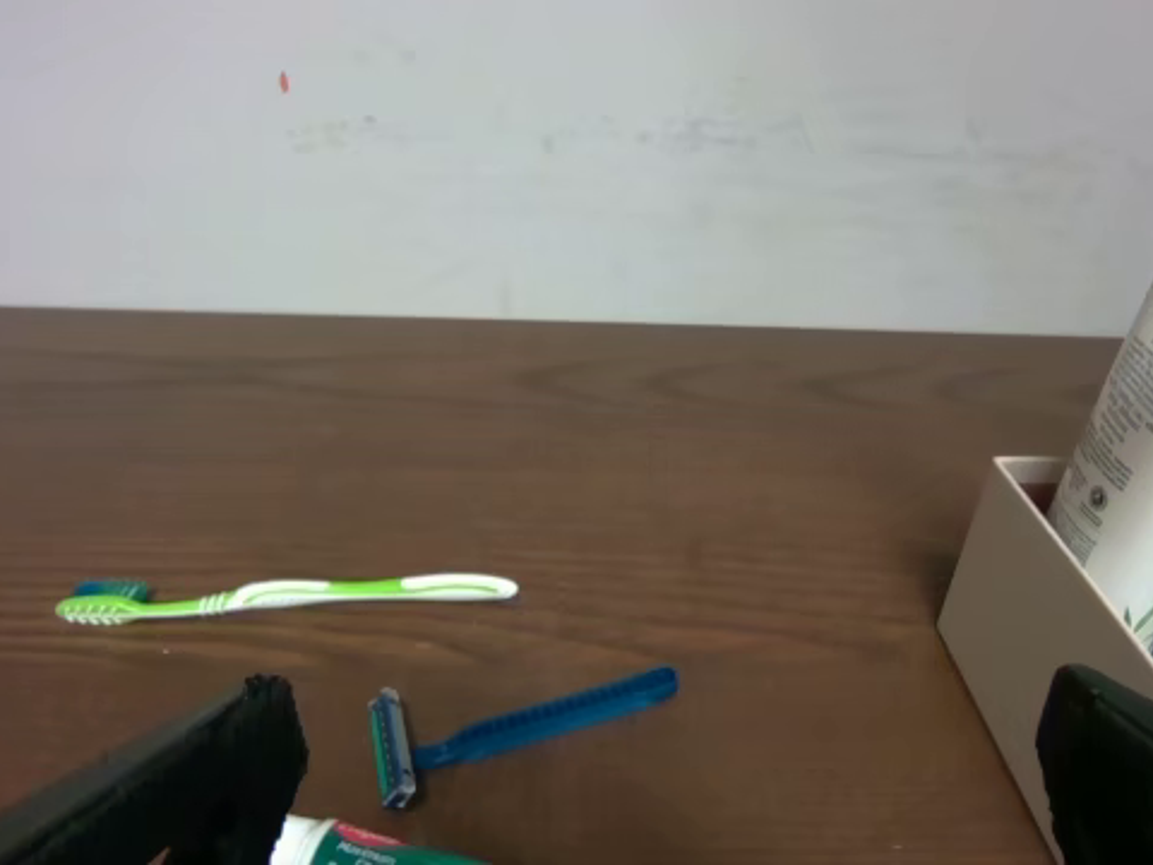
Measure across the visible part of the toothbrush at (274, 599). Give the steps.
Real size: about 19.2 cm
Endpoints: (58, 604), (514, 594)
Apparent size = sqrt((514 - 58)^2 + (604 - 594)^2) = 456 px
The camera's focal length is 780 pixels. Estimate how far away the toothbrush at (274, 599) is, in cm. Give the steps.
Distance = focal length * real size / apparent size = 780 * 19.2 / 456 = 32.8 cm
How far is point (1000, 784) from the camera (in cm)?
28.5
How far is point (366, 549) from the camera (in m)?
0.375
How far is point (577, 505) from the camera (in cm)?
41.5
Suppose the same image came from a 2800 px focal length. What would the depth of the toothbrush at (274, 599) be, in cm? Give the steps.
Distance = focal length * real size / apparent size = 2800 * 19.2 / 456 = 117.9 cm
